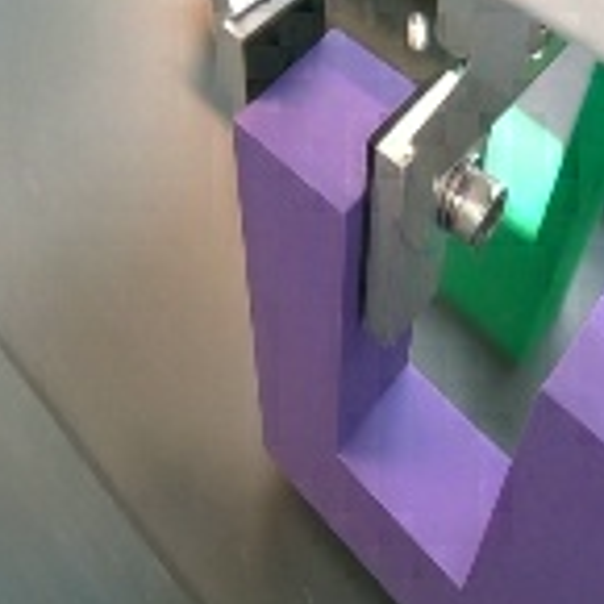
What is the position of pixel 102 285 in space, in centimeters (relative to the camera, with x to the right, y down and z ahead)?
(-7.7, -0.5, 25.1)

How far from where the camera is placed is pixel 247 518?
0.680ft

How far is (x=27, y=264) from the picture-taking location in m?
0.255

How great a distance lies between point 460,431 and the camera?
0.569ft

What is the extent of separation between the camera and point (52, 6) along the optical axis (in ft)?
1.084

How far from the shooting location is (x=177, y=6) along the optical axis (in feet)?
1.084

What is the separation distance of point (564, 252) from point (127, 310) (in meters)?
0.154

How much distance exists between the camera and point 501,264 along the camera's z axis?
8.62 inches

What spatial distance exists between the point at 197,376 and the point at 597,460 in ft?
0.514

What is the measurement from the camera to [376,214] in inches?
4.82

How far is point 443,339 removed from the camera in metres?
0.239

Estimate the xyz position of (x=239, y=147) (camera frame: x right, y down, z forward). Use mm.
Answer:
(-13, -23, 133)

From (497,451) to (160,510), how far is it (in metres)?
0.108

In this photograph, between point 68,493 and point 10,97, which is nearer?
point 68,493

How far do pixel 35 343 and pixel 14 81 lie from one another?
0.377 ft

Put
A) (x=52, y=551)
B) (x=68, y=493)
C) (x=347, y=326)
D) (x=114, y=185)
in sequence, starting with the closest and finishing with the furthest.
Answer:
(x=347, y=326) < (x=52, y=551) < (x=68, y=493) < (x=114, y=185)

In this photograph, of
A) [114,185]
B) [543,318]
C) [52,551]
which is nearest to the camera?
[52,551]

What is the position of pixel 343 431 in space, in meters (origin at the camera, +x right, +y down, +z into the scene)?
(0.011, 0.025, 0.167)

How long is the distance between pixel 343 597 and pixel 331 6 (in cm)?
21.3

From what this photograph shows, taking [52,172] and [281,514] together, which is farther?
[52,172]

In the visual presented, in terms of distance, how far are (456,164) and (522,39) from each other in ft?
0.073

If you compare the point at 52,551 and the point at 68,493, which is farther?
the point at 68,493

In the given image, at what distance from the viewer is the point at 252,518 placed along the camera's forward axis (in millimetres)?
207
